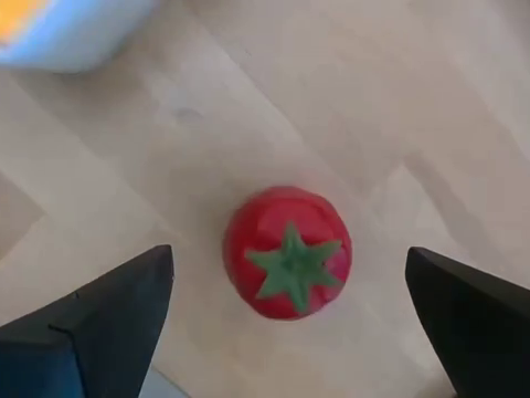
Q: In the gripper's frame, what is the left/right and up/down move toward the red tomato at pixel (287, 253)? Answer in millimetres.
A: Right by 3 millimetres / down by 24 millimetres.
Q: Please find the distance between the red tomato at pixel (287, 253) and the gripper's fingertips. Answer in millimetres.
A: 54 millimetres.
